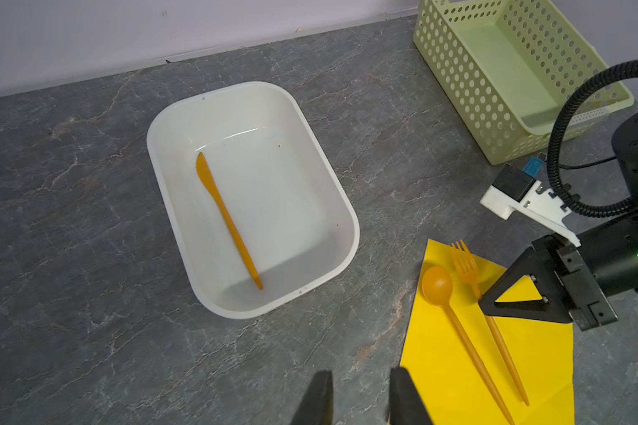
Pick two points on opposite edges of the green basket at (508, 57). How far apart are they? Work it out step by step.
Real size ≈ 22.3 cm
Edge pixels: (444, 90), (563, 15)
Apparent size = √((563 − 444)² + (90 − 15)²) = 141 px
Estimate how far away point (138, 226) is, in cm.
32.6
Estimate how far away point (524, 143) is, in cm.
38.2
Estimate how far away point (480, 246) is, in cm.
37.6
